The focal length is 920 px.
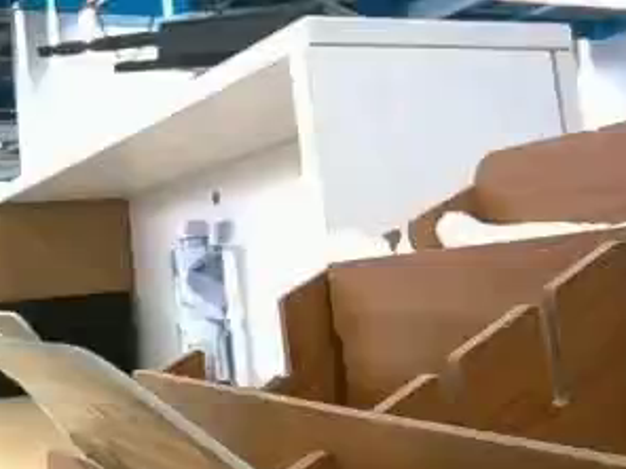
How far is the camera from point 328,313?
0.267 m

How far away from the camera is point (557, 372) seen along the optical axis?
179 mm

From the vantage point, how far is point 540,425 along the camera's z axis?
17.6 centimetres

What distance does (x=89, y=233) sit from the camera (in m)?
1.065

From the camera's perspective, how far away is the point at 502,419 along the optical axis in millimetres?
172

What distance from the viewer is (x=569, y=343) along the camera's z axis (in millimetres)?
181

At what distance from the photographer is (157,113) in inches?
25.98
